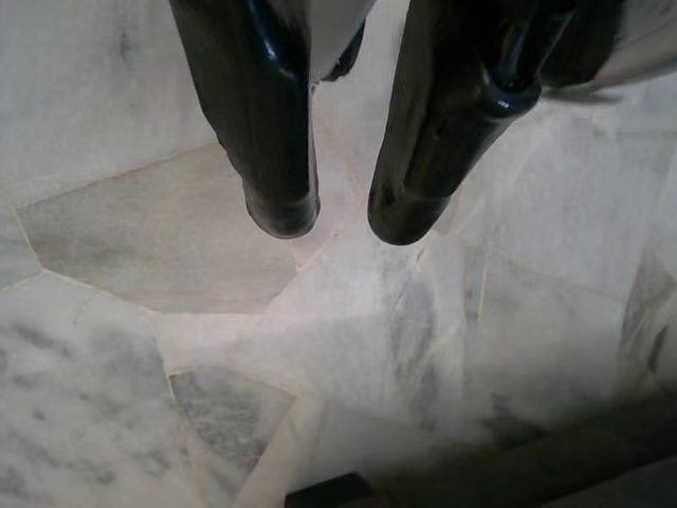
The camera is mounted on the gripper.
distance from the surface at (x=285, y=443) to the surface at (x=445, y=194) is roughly 66.6 cm
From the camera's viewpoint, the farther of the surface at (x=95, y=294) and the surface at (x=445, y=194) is the surface at (x=95, y=294).
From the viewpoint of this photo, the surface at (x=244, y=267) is 61.7 cm away.
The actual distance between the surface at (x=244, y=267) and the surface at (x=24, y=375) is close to 32.1 cm.
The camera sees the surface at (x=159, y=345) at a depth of 59.5 cm.
